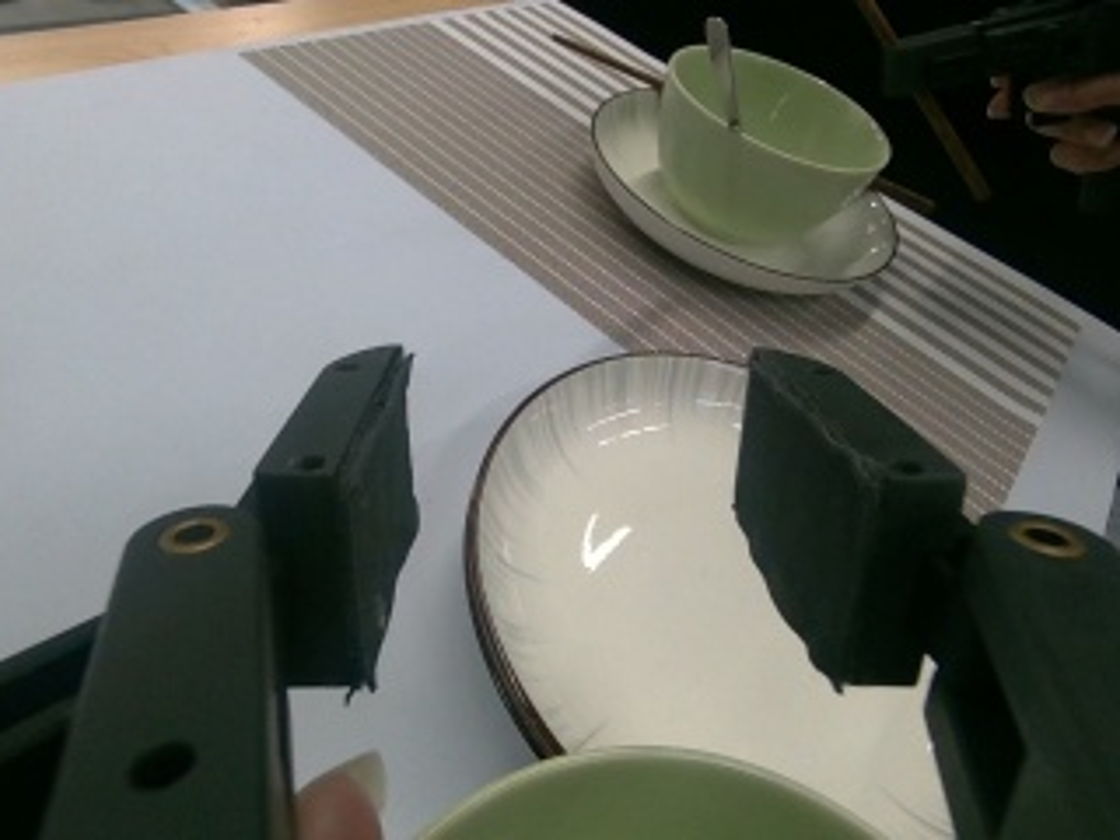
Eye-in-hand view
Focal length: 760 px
1. Taking depth into account, what's the distance between the white plate @ 645,652 and the chopstick @ 586,50? Tell me briefly.
45.4 centimeters or so.
2. Say which is nearer to the lens: the chopstick @ 586,50 or the green cup @ 761,180. Tell me briefly.
the green cup
3. How much is the width of the green cup @ 761,180? Answer in a sentence.
I'd estimate 10.3 centimeters.
